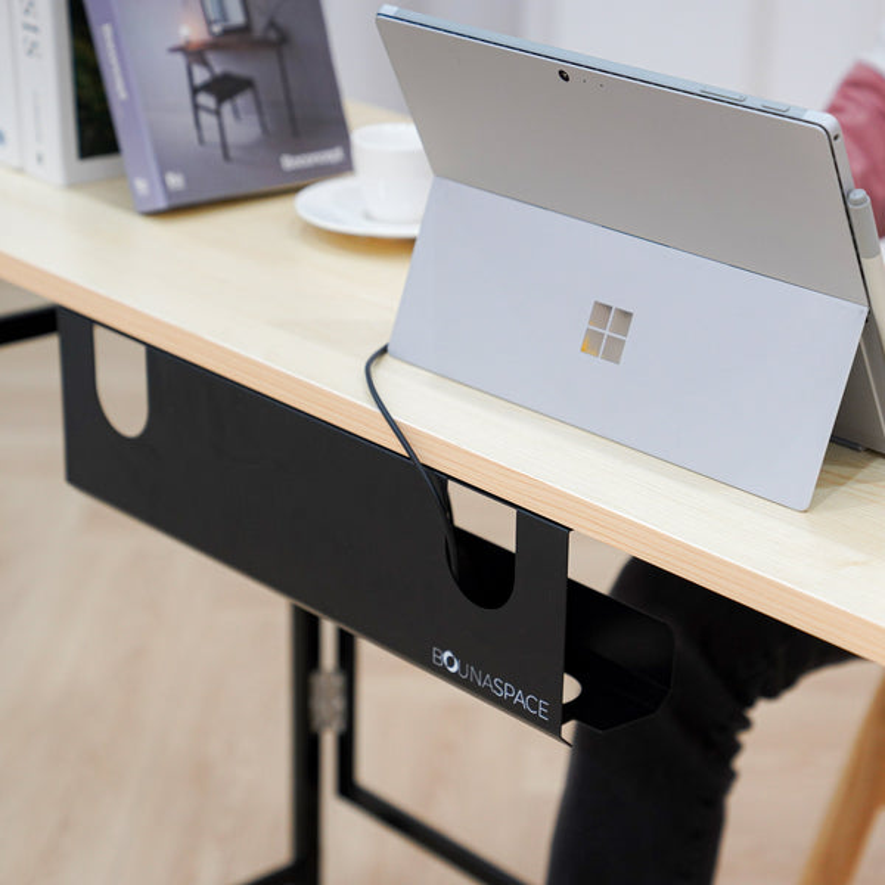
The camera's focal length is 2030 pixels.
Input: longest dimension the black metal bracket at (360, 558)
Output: About 0.42m.
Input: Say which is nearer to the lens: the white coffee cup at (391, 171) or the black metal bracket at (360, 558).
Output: The black metal bracket.
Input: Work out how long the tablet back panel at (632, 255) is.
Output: About 0.34m.
